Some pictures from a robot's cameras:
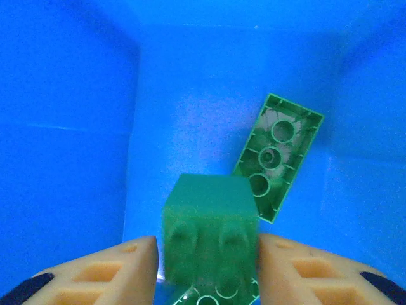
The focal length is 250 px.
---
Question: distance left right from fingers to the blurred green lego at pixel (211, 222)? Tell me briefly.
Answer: 0.1cm right, roughly.

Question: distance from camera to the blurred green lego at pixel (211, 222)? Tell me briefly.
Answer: Its depth is about 7.6cm.

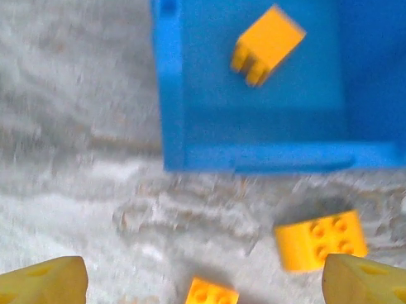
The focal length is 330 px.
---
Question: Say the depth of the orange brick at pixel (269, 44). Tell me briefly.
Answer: 22.4cm from the camera.

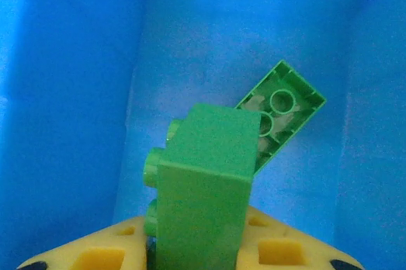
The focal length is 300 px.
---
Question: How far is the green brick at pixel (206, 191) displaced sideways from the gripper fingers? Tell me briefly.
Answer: It comes to 0.3cm right.

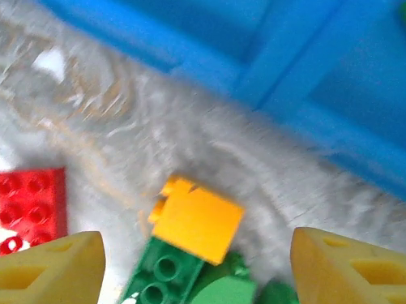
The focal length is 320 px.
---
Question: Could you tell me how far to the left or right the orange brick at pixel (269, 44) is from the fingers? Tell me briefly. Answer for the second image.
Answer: 4.5cm right, approximately.

